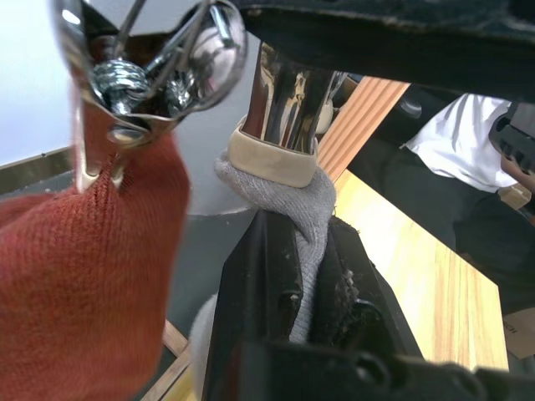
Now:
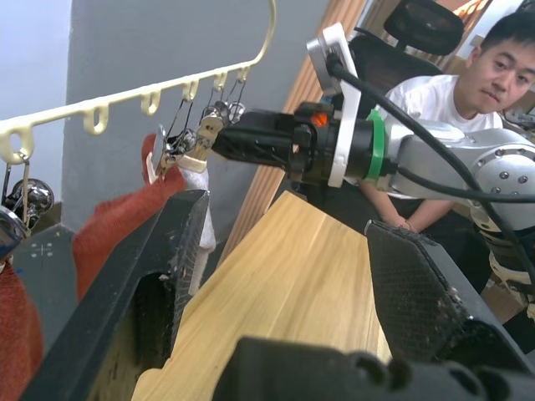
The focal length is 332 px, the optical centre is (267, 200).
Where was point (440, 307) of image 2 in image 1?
on the gripper
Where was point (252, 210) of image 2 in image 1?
hidden
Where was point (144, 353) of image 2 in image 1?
on the gripper
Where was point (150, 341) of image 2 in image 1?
on the gripper
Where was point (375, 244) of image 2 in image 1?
on the gripper
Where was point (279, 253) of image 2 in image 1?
hidden
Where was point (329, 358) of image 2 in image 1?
on the gripper
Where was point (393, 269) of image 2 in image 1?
on the gripper
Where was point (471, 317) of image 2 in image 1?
on the gripper
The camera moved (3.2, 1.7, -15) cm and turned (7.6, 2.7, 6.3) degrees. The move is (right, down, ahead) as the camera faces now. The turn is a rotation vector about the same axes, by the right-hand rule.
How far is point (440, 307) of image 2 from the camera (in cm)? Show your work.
Same point in image 1: it moves with the camera, so can't triangulate
Depth ≈ 6.6 cm
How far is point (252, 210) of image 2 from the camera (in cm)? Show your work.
Same point in image 1: hidden, so can't triangulate
Depth ≈ 75.2 cm
